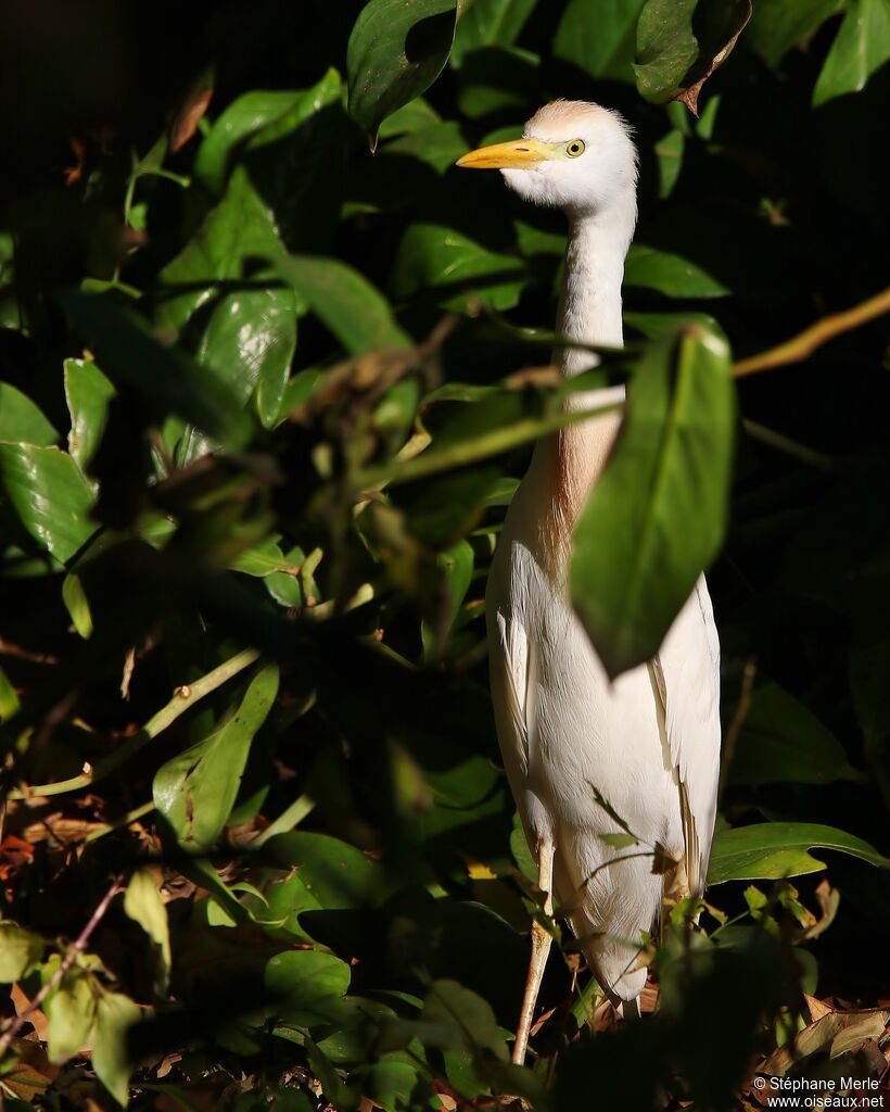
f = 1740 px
The real width of the white egret at (x=551, y=642) is roughly 10.3 cm.
